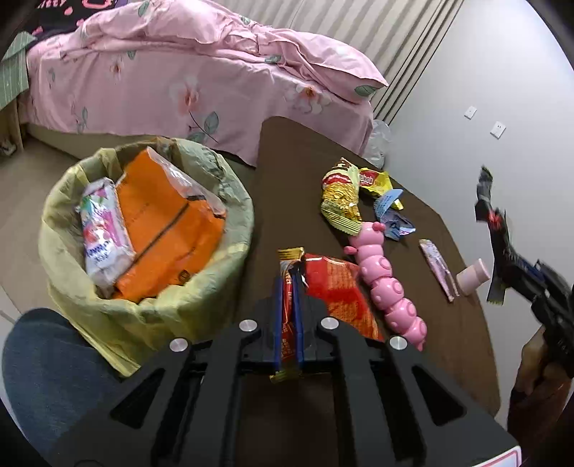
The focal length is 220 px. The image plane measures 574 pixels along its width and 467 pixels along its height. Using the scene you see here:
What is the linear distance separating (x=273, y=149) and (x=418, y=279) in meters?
0.27

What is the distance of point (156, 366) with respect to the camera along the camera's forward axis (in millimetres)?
52

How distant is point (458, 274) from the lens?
1.137 ft

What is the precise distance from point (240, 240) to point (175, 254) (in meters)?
0.06

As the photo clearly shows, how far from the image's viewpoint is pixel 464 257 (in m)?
0.77

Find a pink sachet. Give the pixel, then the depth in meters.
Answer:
(438, 266), 0.289 meters

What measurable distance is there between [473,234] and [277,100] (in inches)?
39.17

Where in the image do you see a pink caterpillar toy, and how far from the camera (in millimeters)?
[387, 287], 174 millimeters

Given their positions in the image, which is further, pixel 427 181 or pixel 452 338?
pixel 427 181

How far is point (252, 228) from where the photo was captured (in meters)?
0.20

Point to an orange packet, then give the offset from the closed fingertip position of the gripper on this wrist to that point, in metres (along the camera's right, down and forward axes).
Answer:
(165, 223), offset (-0.109, -0.041, 0.051)

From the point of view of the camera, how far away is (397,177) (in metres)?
1.56

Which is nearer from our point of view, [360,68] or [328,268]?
[328,268]

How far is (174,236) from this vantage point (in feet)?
0.58

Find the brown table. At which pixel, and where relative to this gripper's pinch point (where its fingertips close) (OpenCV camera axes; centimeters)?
(448, 345), offset (22.1, 12.1, 7.3)

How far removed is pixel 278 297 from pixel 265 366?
0.122 ft

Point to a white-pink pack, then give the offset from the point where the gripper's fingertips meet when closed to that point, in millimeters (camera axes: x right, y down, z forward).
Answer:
(100, 234), offset (-174, -31, 25)

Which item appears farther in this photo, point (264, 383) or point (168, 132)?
point (168, 132)

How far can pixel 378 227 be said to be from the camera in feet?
0.65

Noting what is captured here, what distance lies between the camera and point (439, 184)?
3.523ft

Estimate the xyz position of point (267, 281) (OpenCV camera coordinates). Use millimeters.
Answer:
(-13, 37, 155)

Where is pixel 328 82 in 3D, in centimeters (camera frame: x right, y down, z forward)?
(10.2, -34.2, 42.4)

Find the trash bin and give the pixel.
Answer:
[65, 201]
